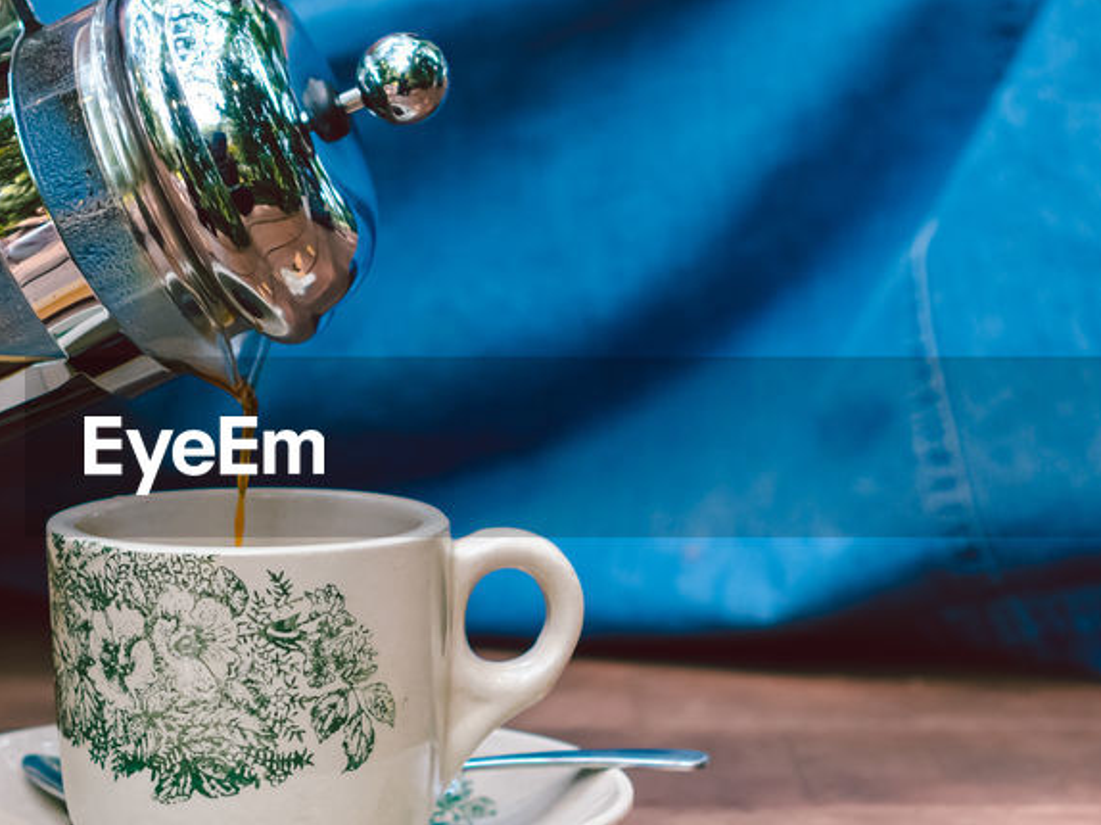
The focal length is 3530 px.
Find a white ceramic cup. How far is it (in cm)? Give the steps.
Location: (277, 672)
Edge pixels: (60, 707), (576, 624)
Size in the image = sqrt((576 - 60)^2 + (707 - 624)^2) = 523 px
Actual size ≈ 10.2 cm
Distance = focal length * actual size / size in the image = 3530 * 10.2 / 523 = 68.8 cm
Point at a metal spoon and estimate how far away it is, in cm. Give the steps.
Location: (568, 758)
Edge pixels: (23, 768), (706, 758)
Size in the image = sqrt((706 - 23)^2 + (768 - 758)^2) = 683 px
Actual size ≈ 14.5 cm
Distance = focal length * actual size / size in the image = 3530 * 14.5 / 683 = 74.9 cm
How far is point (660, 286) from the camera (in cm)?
100.3
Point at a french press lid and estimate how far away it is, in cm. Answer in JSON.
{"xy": [246, 141], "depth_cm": 68.4}
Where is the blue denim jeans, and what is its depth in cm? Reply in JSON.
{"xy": [760, 190], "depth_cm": 99.6}
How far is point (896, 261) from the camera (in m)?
0.98
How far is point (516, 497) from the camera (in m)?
1.03
